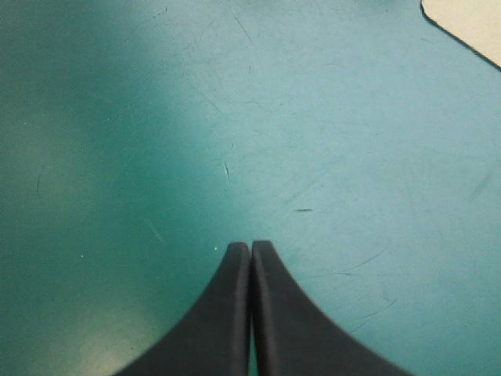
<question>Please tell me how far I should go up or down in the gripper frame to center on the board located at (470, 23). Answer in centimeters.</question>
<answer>7.0 up</answer>
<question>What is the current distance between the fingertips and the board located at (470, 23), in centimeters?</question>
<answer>22.5</answer>
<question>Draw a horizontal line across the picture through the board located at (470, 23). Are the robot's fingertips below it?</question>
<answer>yes</answer>
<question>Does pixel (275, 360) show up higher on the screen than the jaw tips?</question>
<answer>no</answer>
